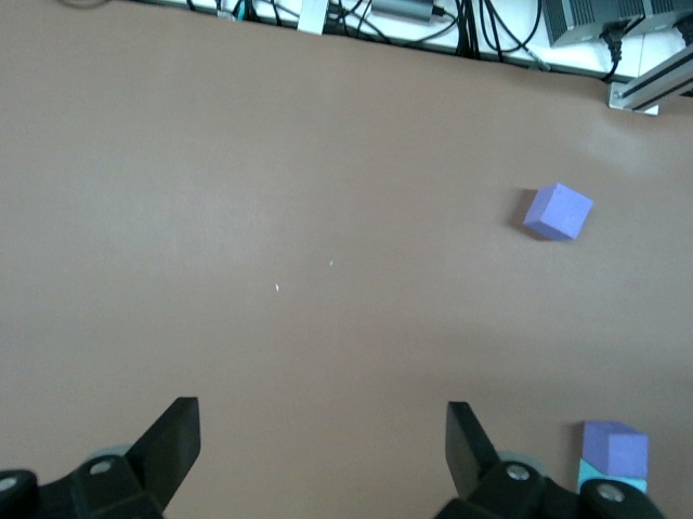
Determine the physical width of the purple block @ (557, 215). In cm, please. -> ~7.6 cm
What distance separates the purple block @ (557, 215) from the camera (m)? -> ~0.598 m
